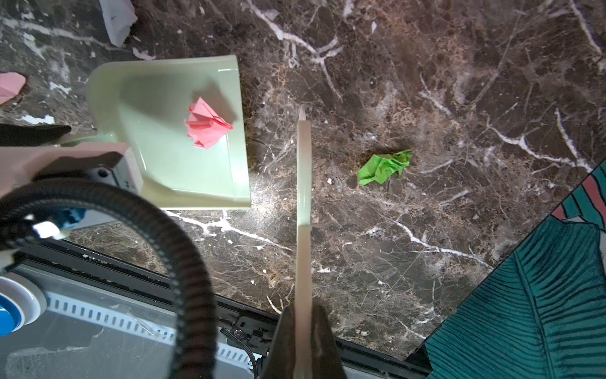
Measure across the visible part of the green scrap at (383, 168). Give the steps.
True size ≈ 6.1 cm
Opposite edges: (357, 172), (409, 165)
Size in the image = √((409 − 357)² + (172 − 165)²) = 52 px
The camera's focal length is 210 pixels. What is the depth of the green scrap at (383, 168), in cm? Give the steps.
Depth = focal length × true size ÷ size in the image = 210 × 6.1 ÷ 52 = 24.6 cm
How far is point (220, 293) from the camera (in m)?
0.329
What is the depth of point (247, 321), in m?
0.341
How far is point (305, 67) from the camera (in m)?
0.225
